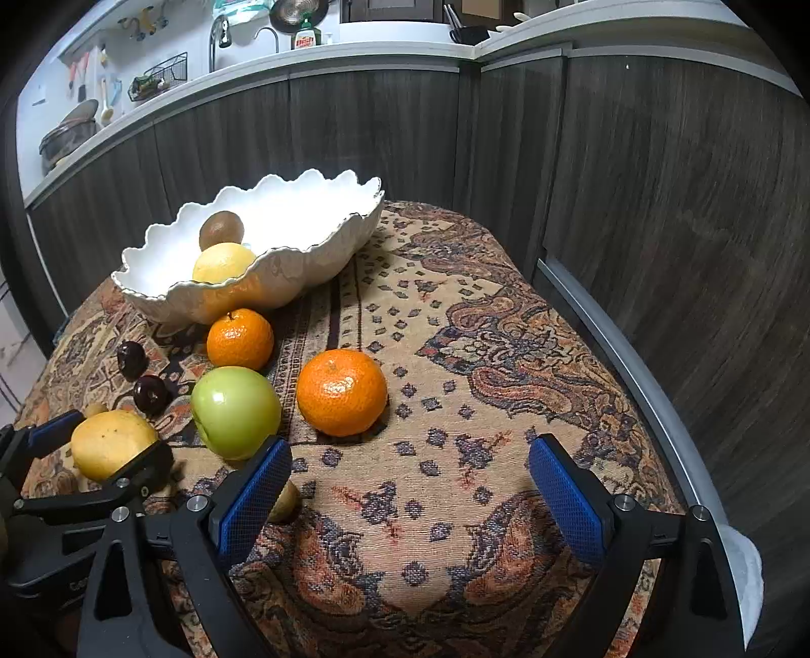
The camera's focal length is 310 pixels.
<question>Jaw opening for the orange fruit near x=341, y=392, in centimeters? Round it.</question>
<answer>It's about 4cm across.</answer>
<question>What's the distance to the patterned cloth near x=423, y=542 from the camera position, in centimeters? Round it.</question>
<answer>Its depth is about 11cm.</answer>
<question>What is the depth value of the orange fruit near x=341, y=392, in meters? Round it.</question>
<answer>Estimated at 0.14m.</answer>
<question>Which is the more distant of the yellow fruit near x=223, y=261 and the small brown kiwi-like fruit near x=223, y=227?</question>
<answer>Looks like the small brown kiwi-like fruit.</answer>
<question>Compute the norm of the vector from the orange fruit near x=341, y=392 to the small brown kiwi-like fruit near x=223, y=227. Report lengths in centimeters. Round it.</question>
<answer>About 26cm, straight-line.</answer>
